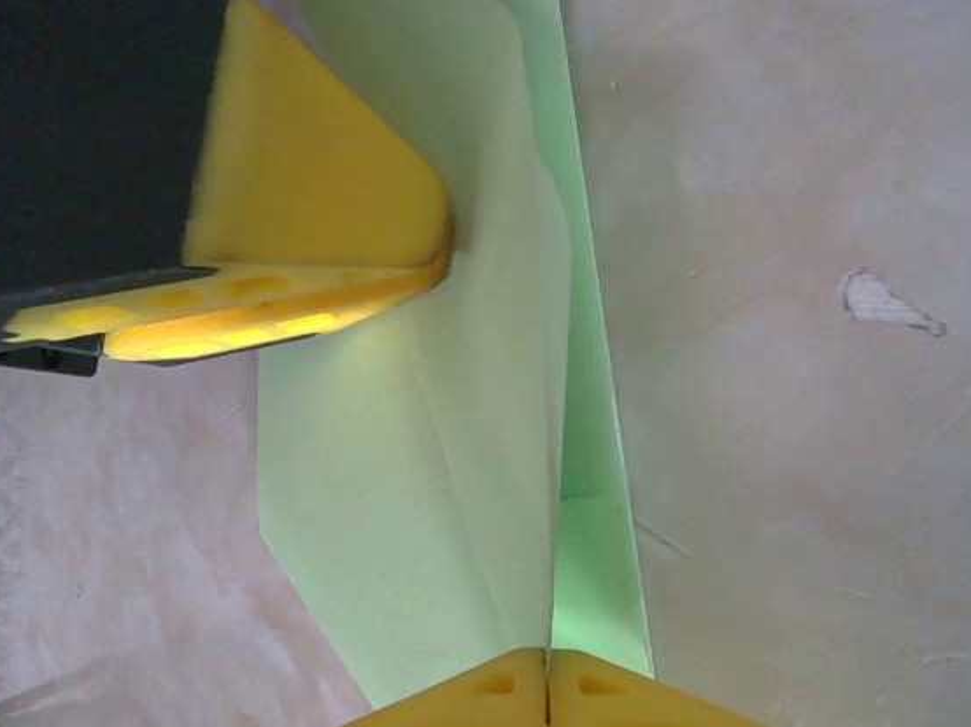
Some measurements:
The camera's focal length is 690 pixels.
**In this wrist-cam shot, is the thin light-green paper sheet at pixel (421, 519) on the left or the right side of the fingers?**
With the gripper as reference, the thin light-green paper sheet at pixel (421, 519) sits to the left.

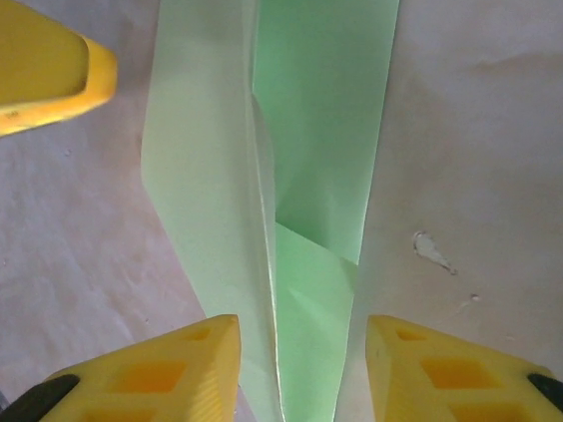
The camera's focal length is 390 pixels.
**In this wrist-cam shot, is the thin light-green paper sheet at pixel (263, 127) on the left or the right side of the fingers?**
With the gripper as reference, the thin light-green paper sheet at pixel (263, 127) sits to the left.

